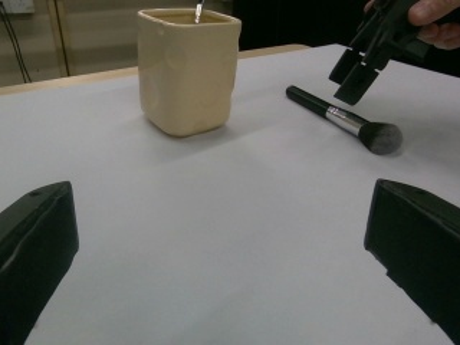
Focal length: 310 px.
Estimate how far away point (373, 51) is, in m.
0.290
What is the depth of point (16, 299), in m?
0.064
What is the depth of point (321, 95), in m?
0.440
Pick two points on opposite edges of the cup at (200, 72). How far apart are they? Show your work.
Real span ≈ 9.6 cm
Endpoints: (138, 72), (235, 72)
Apparent span = 235 − 138 = 97 px
